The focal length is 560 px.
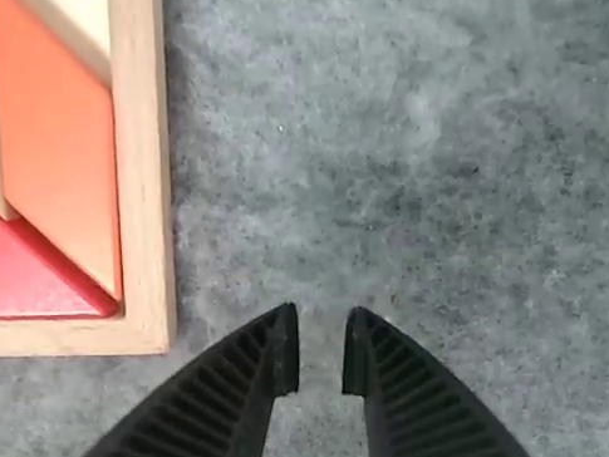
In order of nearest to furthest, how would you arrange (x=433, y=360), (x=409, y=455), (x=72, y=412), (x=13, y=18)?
(x=409, y=455), (x=433, y=360), (x=13, y=18), (x=72, y=412)

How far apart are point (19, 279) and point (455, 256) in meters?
0.105

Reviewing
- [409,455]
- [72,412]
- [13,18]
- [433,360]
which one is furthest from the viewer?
[72,412]

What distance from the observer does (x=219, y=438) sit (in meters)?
0.092

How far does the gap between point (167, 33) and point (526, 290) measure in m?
0.110

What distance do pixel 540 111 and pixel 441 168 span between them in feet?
0.092

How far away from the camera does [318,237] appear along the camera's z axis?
14.4cm

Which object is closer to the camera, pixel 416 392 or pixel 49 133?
pixel 416 392

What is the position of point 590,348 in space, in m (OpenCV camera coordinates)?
(0.077, 0.032, 0.147)

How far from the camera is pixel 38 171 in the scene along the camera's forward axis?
0.133m

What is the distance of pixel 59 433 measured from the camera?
15.4 centimetres

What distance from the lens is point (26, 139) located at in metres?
0.132

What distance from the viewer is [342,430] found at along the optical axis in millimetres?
149

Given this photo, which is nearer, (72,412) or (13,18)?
(13,18)

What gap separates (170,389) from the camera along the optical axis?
0.102 metres

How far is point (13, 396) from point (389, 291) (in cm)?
10.1

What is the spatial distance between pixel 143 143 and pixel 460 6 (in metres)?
0.081

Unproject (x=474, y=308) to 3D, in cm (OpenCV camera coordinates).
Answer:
(4.4, 2.1, 14.5)

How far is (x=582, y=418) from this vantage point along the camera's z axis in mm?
151

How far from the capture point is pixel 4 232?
136 millimetres

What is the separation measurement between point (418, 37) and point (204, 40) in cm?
5.2

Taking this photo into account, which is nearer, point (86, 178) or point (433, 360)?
point (433, 360)

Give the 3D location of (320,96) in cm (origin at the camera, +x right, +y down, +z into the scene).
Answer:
(0.4, -3.2, 13.9)
